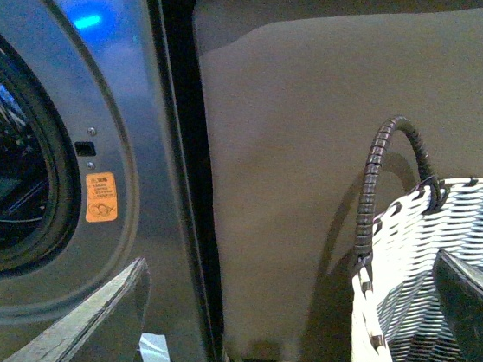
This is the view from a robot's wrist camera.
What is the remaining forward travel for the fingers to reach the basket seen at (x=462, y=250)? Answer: 22.6 cm
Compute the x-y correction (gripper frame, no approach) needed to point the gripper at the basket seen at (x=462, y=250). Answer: 22.9 cm right, then 19.2 cm down
